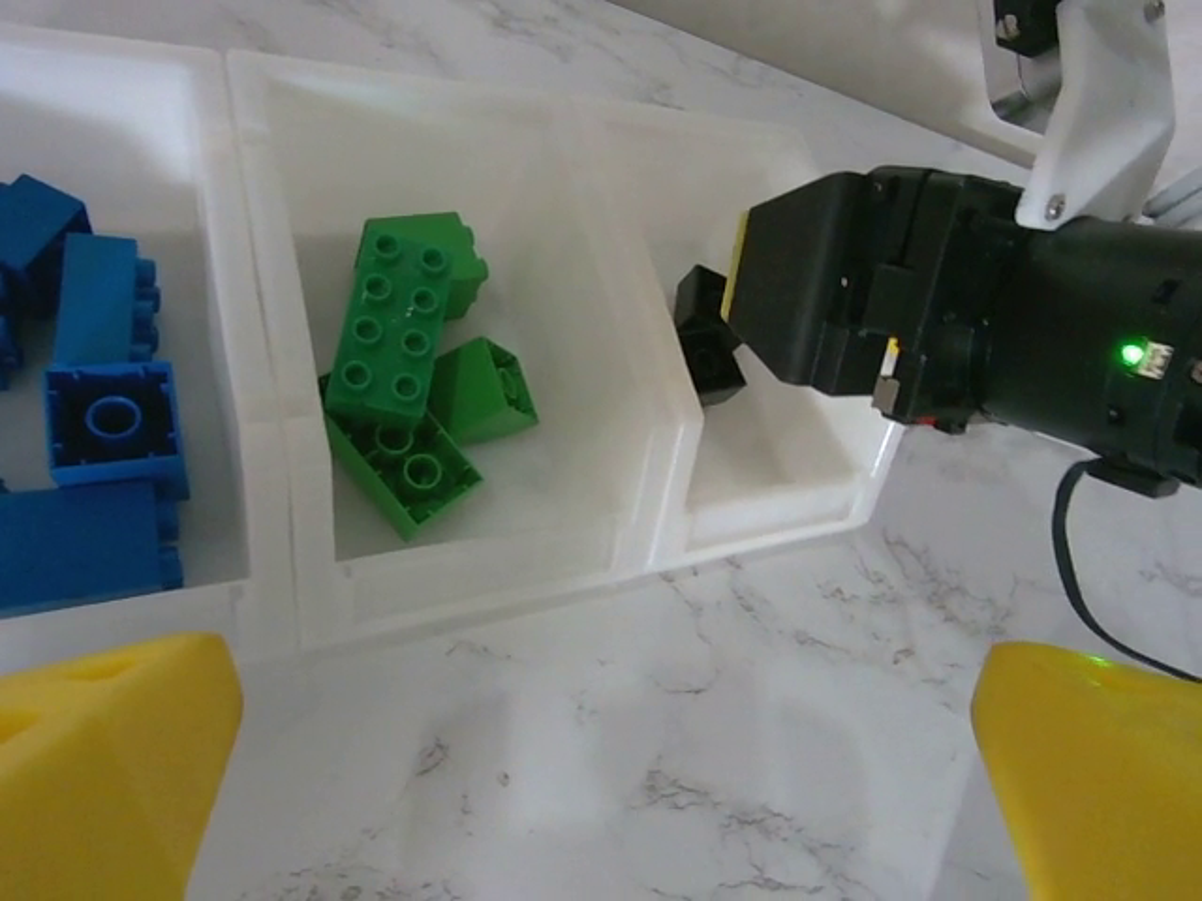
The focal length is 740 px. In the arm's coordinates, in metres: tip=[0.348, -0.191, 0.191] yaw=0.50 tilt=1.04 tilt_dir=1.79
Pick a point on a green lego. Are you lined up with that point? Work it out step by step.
Green lego: pixel (481, 402)
Where the gripper would land if lowered straight down: (370, 750)
Gap right in the picture ≈ 0.017 m
Gap up in the picture ≈ 0.119 m
Picture right, in the arm's axes = (cos(yaw), sin(yaw)) = (cos(0.50), sin(0.50)) = (0.878, 0.479)
Picture up, in the arm's axes = (-sin(yaw), cos(yaw)) = (-0.479, 0.878)
Move = gap right × picture right + gap up × picture up = 0.017 × (0.878, 0.479) + 0.119 × (-0.479, 0.878) = (-0.042, 0.113) m
Goal = tip + move = (0.348, -0.191) + (-0.042, 0.113) = (0.306, -0.078) m
Length of the move = √((-0.042)² + 0.113²) = 0.121 m
Lined up (within 0.02 m)? 0.121 ≥ 0.02, so no
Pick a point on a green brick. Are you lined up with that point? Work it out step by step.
Green brick: pixel (382, 374)
Where the gripper would land if lowered straight down: (370, 750)
Gap right in the picture ≈ -0.021 m
Gap up in the picture ≈ 0.112 m
Picture right, in the arm's axes = (cos(yaw), sin(yaw)) = (cos(0.50), sin(0.50)) = (0.878, 0.479)
Picture up, in the arm's axes = (-sin(yaw), cos(yaw)) = (-0.479, 0.878)
Move = gap right × picture right + gap up × picture up = -0.021 × (0.878, 0.479) + 0.112 × (-0.479, 0.878) = (-0.072, 0.088) m
Goal = tip + move = (0.348, -0.191) + (-0.072, 0.088) = (0.276, -0.103) m
Length of the move = √((-0.072)² + 0.088²) = 0.114 m
Lined up (within 0.02 m)? 0.114 ≥ 0.02, so no
